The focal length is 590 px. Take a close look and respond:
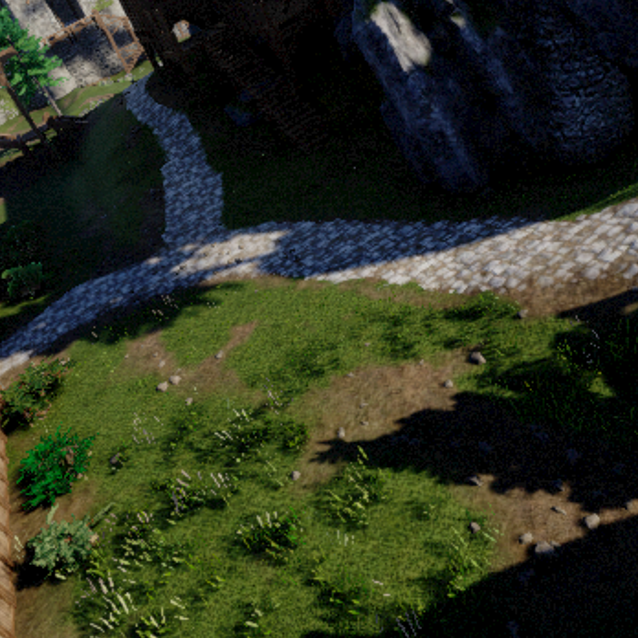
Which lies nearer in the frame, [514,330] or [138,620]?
[138,620]

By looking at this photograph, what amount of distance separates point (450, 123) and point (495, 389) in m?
8.95

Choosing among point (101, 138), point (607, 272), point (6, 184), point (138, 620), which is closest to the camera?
point (138, 620)

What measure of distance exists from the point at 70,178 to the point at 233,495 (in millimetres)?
29921

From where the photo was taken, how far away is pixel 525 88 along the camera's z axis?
57.4ft

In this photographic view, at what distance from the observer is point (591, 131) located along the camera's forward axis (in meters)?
17.1

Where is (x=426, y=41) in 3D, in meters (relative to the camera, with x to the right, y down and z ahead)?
(3.17, -8.32, 17.34)

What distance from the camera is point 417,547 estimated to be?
1044 cm

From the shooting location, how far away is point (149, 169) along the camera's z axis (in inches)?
1148

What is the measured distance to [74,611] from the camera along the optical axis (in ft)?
38.7

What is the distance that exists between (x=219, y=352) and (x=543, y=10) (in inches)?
518

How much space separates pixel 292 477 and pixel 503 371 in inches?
198

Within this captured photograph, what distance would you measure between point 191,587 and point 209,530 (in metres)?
1.16

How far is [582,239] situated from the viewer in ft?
47.2

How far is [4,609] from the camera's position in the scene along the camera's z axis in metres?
12.2

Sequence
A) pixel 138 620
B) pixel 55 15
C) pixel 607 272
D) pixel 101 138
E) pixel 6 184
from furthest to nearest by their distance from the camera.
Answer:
pixel 55 15, pixel 6 184, pixel 101 138, pixel 607 272, pixel 138 620

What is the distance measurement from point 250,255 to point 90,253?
949 cm

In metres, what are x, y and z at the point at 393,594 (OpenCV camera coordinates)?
(1.18, 4.49, 9.97)

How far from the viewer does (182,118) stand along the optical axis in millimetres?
30404

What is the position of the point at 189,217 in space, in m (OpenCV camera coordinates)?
(-5.61, -4.40, 24.72)

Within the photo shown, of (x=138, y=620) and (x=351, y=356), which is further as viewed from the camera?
(x=351, y=356)

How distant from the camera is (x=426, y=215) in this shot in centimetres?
1873
